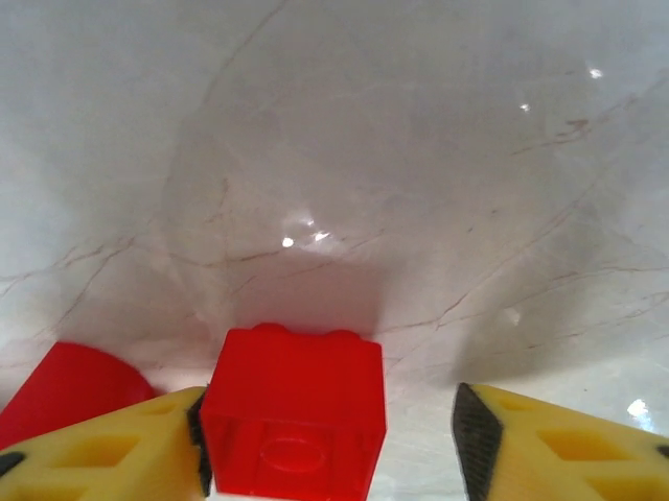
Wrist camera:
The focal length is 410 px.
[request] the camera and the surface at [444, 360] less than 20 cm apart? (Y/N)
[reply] Y
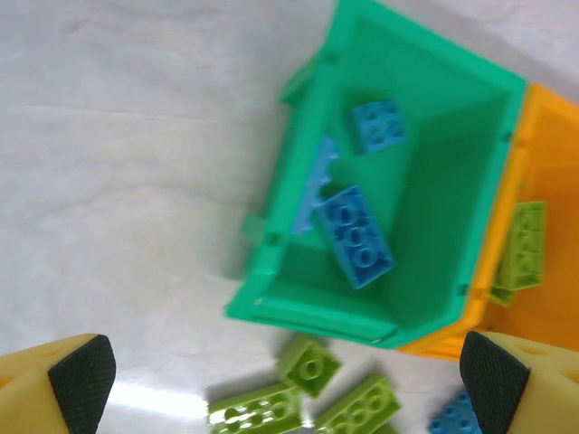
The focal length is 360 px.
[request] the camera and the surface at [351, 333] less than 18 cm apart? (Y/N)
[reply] N
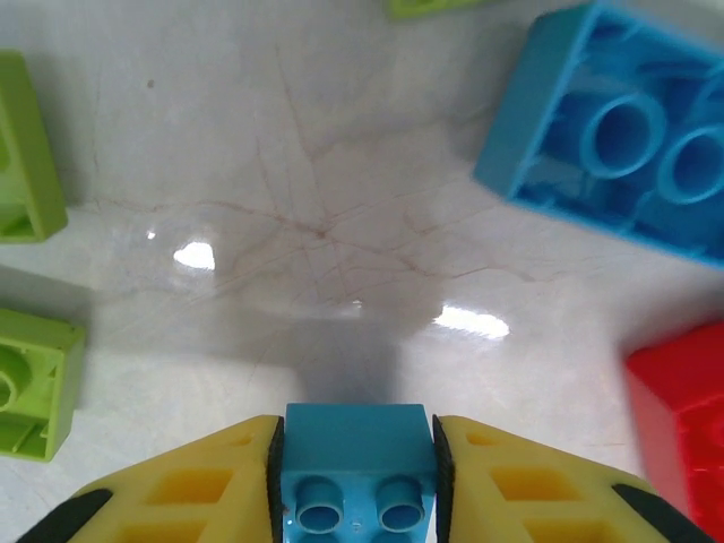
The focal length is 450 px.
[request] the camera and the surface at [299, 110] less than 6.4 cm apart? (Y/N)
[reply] N
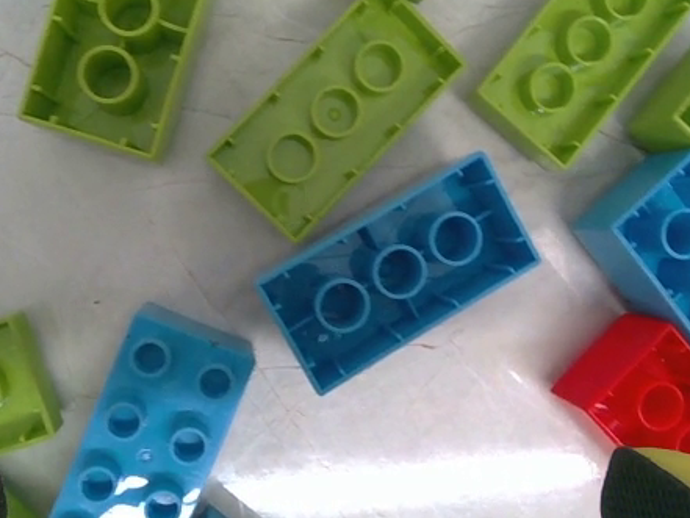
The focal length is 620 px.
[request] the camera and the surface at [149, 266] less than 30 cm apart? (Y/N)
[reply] Y
